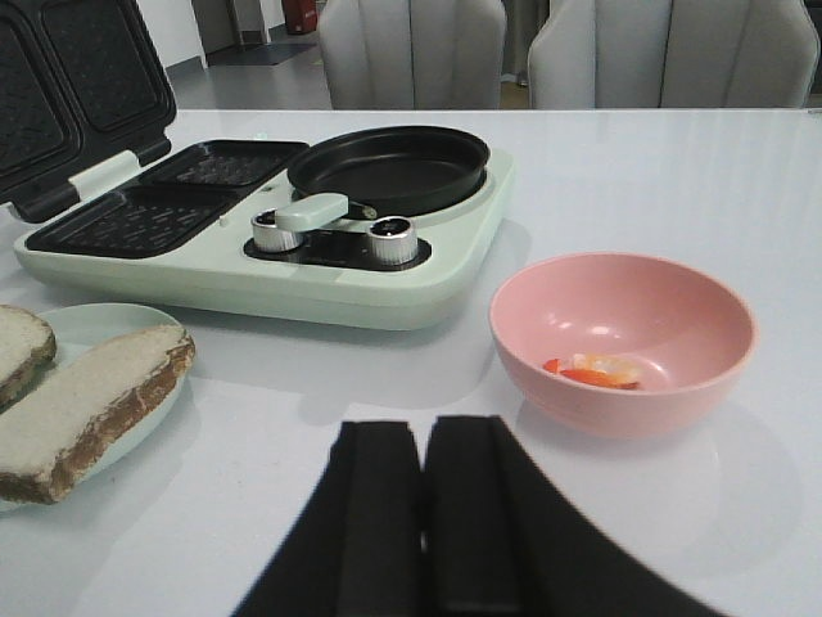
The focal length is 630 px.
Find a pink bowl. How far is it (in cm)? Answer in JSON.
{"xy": [624, 339], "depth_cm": 38.5}
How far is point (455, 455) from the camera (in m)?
0.103
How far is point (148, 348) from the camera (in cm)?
38.0
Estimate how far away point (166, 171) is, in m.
0.600
